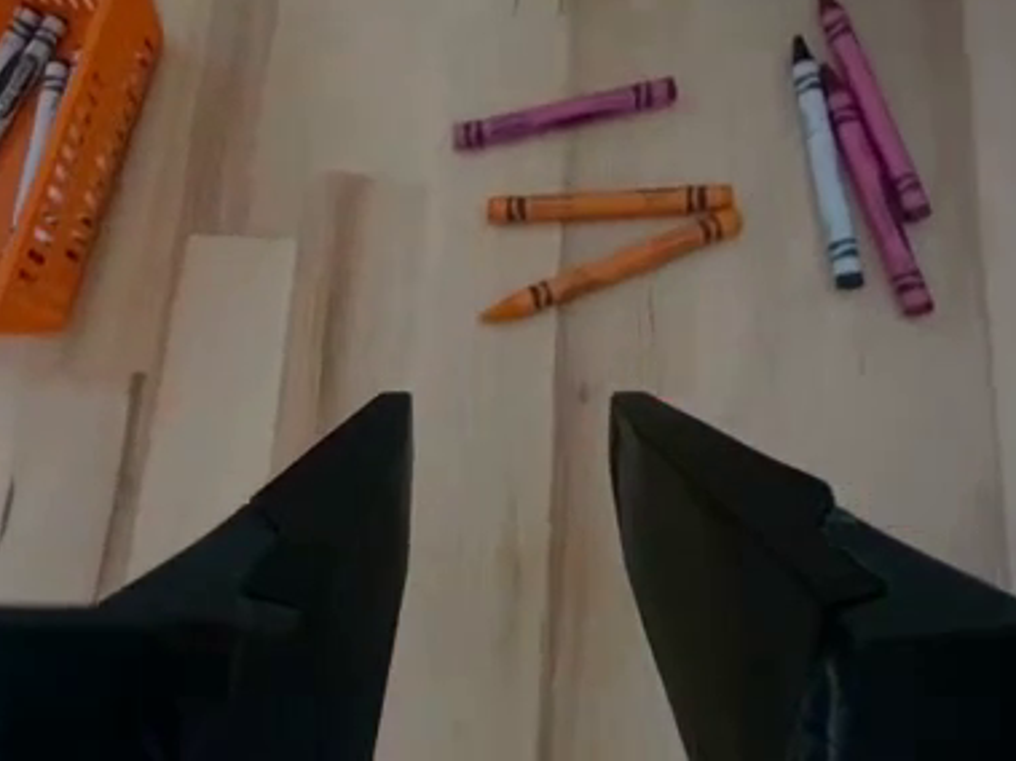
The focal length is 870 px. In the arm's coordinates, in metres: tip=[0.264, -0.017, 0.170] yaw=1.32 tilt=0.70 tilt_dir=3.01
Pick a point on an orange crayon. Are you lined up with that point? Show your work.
Orange crayon: at (714, 226)
Spot straight below the gripper: (540, 534)
Offset right in the picture ≈ 0.062 m
Offset up in the picture ≈ 0.098 m
Picture right, in the arm's axes = (cos(yaw), sin(yaw)) = (cos(1.32), sin(1.32)) = (0.248, 0.969)
Picture up, in the arm's axes = (-sin(yaw), cos(yaw)) = (-0.969, 0.248)
Move = offset right * picture right + offset up * picture up = 0.062 * (0.248, 0.969) + 0.098 * (-0.969, 0.248) = (-0.080, 0.084) m
Target = tip + move = (0.264, -0.017) + (-0.080, 0.084) = (0.184, 0.067) m
Distance to move = sqrt((-0.080)^2 + 0.084^2) = 0.116 m
Lined up (within 0.02 m)? 0.116 >= 0.02, so no
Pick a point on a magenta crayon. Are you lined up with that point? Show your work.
Magenta crayon: at (647, 95)
Spot straight below the gripper: (540, 534)
Offset right in the picture ≈ 0.043 m
Offset up in the picture ≈ 0.147 m
Picture right, in the arm's axes = (cos(yaw), sin(yaw)) = (cos(1.32), sin(1.32)) = (0.248, 0.969)
Picture up, in the arm's axes = (-sin(yaw), cos(yaw)) = (-0.969, 0.248)
Move = offset right * picture right + offset up * picture up = 0.043 * (0.248, 0.969) + 0.147 * (-0.969, 0.248) = (-0.132, 0.078) m
Target = tip + move = (0.264, -0.017) + (-0.132, 0.078) = (0.132, 0.061) m
Distance to move = sqrt((-0.132)^2 + 0.078^2) = 0.153 m
Lined up (within 0.02 m)? 0.153 >= 0.02, so no
